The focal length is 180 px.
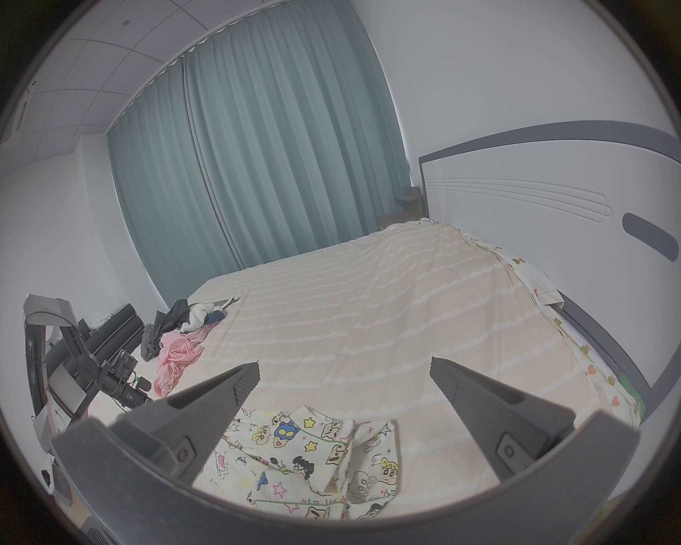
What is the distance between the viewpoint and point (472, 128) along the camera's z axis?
49.8 cm

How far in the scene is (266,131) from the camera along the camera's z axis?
1.235 meters

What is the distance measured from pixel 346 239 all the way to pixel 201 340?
132.5cm

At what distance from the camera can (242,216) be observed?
152.9 centimetres

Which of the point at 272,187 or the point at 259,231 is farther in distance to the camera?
the point at 259,231

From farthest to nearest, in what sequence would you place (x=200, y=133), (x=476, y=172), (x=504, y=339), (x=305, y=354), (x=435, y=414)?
(x=200, y=133), (x=476, y=172), (x=305, y=354), (x=504, y=339), (x=435, y=414)

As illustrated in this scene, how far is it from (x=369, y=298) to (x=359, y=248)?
1.697ft

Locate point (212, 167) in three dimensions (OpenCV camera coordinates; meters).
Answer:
(-1.171, -0.961, 1.324)

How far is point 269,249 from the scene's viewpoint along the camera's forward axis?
5.455 feet

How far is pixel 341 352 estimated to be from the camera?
1.457 ft

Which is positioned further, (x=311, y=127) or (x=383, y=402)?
(x=311, y=127)

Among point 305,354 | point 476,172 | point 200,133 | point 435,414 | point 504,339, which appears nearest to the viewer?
point 435,414

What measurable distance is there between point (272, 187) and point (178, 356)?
137.3cm

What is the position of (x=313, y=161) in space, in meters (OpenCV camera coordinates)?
(-0.214, -0.887, 1.334)

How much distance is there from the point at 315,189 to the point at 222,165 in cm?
89.9

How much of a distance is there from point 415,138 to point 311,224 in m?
1.062

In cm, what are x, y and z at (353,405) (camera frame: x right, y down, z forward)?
(2.6, 26.0, 31.2)

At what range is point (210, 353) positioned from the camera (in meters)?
0.558

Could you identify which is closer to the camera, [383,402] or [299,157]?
[383,402]

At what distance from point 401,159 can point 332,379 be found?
5.289ft

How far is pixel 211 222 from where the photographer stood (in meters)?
1.531

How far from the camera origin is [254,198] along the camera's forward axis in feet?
4.788

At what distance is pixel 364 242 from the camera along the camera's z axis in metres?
1.155
